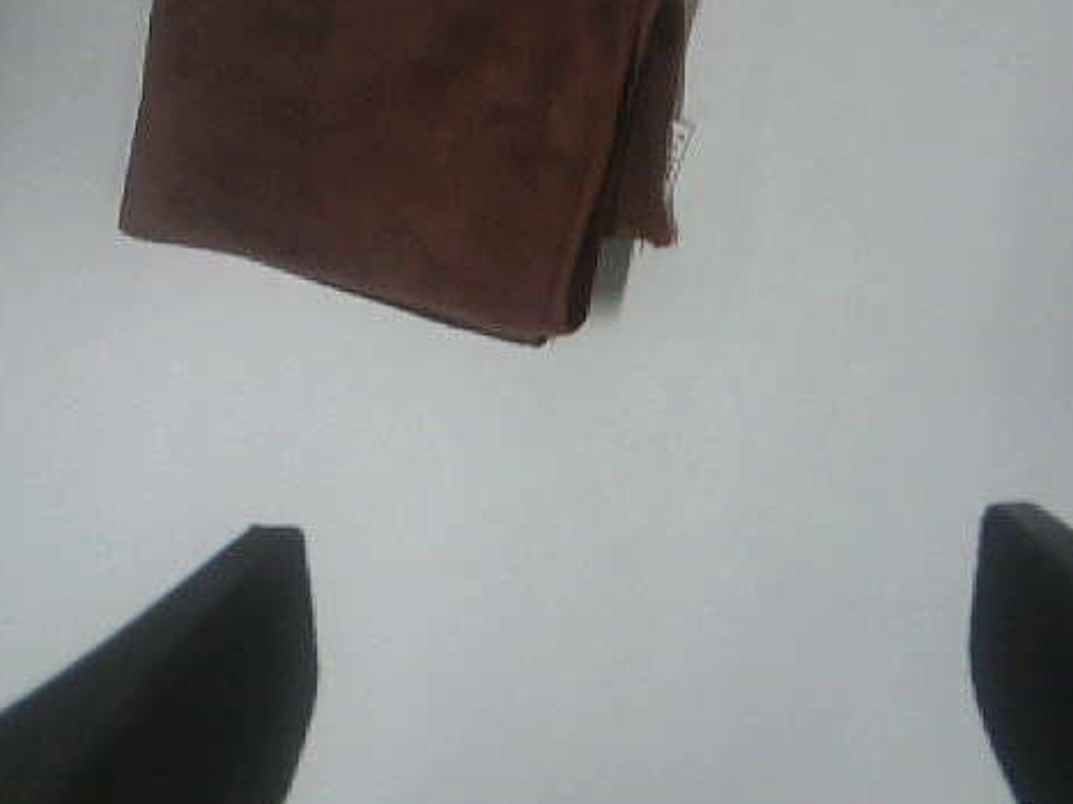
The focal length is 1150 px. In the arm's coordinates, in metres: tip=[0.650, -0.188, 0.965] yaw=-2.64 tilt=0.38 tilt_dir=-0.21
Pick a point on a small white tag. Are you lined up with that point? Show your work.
Small white tag: at (681, 152)
Going straight down, the gripper lands at: (835, 321)
Offset right in the image ~ -0.048 m
Offset up in the image ~ 0.048 m
Image right, in the arm's axes = (cos(yaw), sin(yaw)) = (cos(-2.64), sin(-2.64)) = (-0.877, -0.481)
Image up, in the arm's axes = (-sin(yaw), cos(yaw)) = (0.481, -0.877)
Move = offset right * image right + offset up * image up = -0.048 * (-0.877, -0.481) + 0.048 * (0.481, -0.877) = (0.065, -0.019) m
New position = tip + move = (0.650, -0.188) + (0.065, -0.019) = (0.715, -0.207) m
Length of the move = sqrt(0.065**2 + (-0.019)**2) = 0.068 m
Lined up (within 0.02 m)? 0.068 >= 0.02, so no
